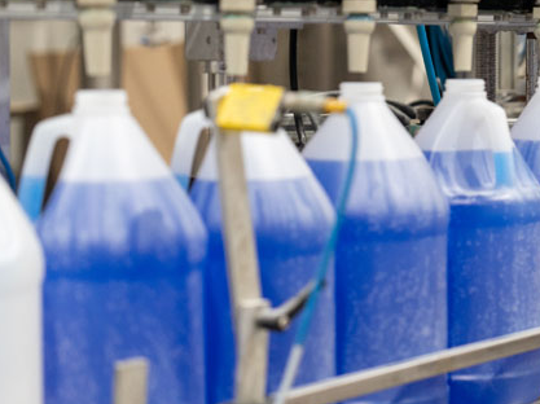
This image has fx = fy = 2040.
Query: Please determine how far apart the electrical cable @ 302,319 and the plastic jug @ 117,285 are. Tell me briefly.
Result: The distance is about 16 cm.
